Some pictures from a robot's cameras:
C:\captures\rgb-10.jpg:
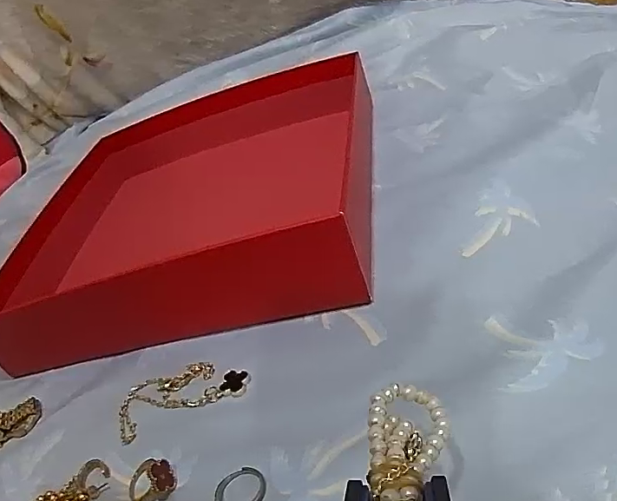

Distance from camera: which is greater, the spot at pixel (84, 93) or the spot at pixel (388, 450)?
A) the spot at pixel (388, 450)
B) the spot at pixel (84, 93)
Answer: B
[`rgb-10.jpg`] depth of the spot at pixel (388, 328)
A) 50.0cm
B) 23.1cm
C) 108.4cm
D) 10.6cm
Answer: B
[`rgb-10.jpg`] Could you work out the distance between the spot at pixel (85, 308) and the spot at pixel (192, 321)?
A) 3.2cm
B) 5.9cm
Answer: B
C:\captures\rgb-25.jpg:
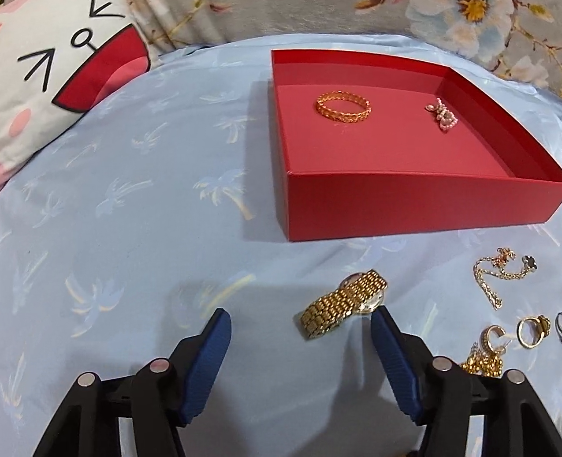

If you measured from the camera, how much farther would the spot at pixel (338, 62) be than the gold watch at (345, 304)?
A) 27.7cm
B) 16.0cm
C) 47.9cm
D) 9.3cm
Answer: B
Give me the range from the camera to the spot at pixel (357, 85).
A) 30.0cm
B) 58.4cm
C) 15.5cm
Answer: A
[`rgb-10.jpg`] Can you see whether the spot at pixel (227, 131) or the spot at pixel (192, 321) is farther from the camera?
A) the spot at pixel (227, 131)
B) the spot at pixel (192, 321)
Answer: A
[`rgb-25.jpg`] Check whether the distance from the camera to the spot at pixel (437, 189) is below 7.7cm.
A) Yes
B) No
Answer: B
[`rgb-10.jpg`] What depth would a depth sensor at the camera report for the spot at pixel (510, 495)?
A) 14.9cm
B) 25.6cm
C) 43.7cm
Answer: A
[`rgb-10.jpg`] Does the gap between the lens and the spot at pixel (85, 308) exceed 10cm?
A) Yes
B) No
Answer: A
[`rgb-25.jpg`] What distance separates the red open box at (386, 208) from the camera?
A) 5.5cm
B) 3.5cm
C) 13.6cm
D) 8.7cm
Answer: C
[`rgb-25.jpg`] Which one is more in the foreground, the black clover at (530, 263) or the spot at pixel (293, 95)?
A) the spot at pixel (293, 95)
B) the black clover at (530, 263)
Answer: B
